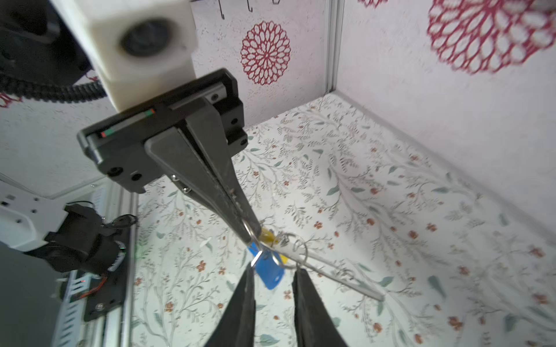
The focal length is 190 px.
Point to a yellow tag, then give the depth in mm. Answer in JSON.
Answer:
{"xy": [267, 235], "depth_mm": 128}

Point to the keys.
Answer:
(271,272)

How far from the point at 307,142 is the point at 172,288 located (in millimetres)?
453

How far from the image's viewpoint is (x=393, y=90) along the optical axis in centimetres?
54.4

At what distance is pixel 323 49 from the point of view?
682 millimetres

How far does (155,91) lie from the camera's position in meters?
0.123

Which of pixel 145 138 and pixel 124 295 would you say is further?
pixel 124 295

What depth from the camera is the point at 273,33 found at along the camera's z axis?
58.4cm

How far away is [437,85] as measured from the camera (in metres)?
0.444

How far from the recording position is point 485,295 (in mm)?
299

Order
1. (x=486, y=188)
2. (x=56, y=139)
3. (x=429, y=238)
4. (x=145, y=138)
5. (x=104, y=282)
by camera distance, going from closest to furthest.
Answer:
(x=145, y=138) → (x=429, y=238) → (x=104, y=282) → (x=486, y=188) → (x=56, y=139)

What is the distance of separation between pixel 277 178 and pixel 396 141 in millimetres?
334

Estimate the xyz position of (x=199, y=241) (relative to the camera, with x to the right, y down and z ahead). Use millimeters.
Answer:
(-168, 150, 423)

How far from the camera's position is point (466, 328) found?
0.279 meters

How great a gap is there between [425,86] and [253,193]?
1.576 feet

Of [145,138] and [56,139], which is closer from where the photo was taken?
[145,138]

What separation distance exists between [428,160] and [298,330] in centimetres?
53.8

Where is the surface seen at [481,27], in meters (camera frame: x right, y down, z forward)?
(0.366, -0.236, 0.346)

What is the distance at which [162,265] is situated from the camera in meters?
0.402
